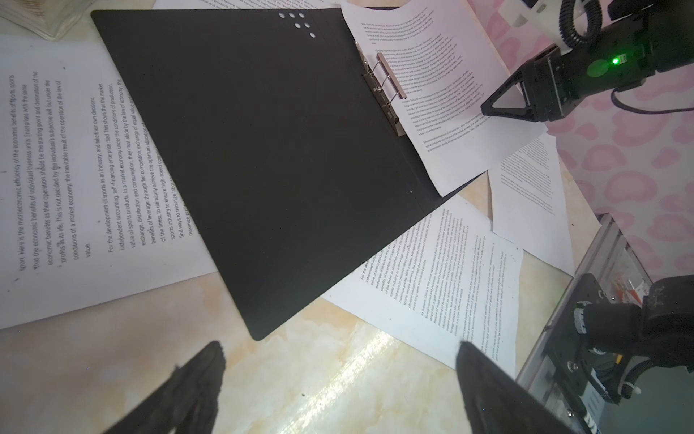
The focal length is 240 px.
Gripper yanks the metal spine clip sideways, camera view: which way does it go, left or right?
Left
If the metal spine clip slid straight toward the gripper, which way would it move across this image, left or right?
Left
